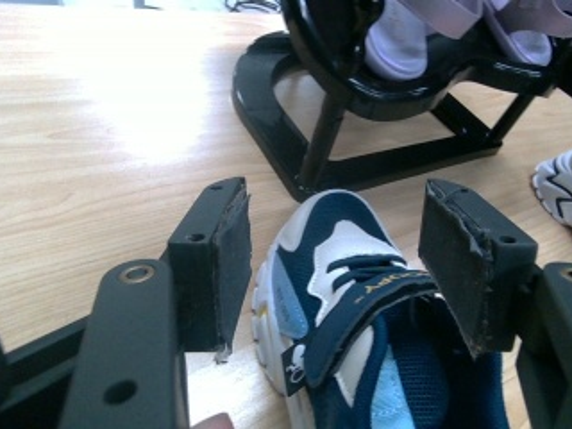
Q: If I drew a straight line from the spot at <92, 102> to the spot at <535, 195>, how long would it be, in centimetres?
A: ~42.3 cm
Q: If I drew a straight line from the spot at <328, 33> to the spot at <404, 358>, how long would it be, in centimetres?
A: ~18.4 cm
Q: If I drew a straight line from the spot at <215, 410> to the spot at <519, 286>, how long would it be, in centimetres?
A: ~16.7 cm
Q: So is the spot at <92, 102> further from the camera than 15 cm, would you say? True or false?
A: True
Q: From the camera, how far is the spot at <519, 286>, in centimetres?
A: ~7.6 cm
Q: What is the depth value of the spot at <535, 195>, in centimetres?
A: ~38.0 cm
